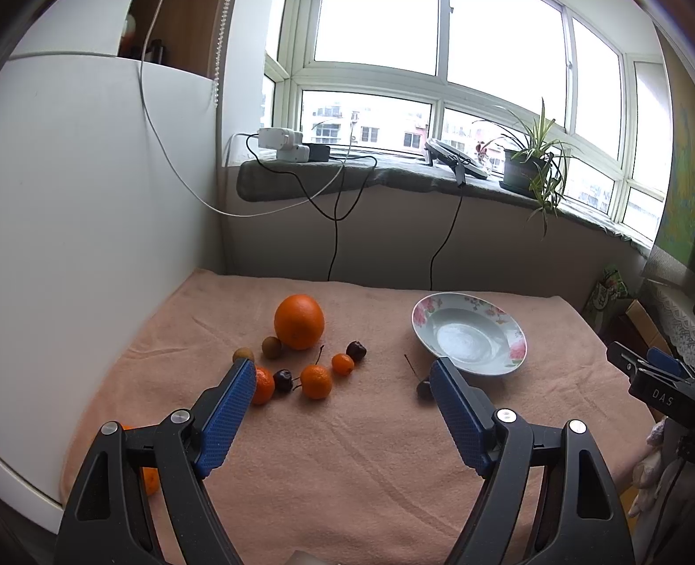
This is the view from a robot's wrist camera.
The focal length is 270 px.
Camera-wise, the point at x=416, y=481 or the point at x=324, y=160, which is closer? -> The point at x=416, y=481
From where this photo was taken, how far away is the point at x=381, y=89? -> 102.6 centimeters
How far would I have to move to get from the point at x=381, y=89 to the point at x=194, y=379 in a straight line? -> 131.1 centimeters
Tell which is farther away: the point at x=221, y=199 or the point at x=194, y=379. -> The point at x=221, y=199
